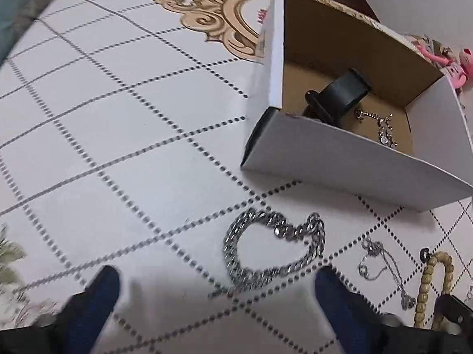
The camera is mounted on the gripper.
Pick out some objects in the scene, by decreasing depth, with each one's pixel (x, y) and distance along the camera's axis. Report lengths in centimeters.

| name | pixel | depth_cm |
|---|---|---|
| silver charm bracelet | [386, 138] | 18.6 |
| silver charm bracelet | [373, 248] | 16.0 |
| silver chain bracelet | [243, 279] | 14.5 |

